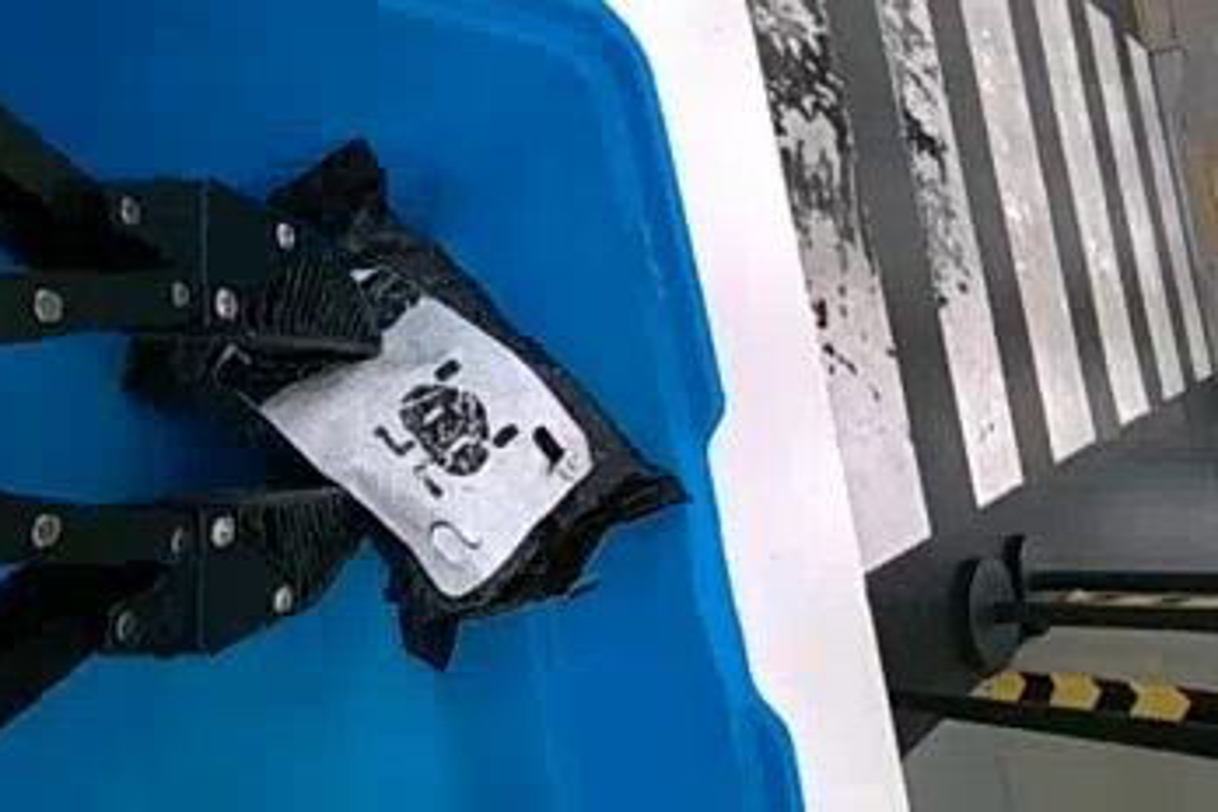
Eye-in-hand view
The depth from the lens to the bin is 227 mm.
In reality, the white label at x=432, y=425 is 58 mm wide.
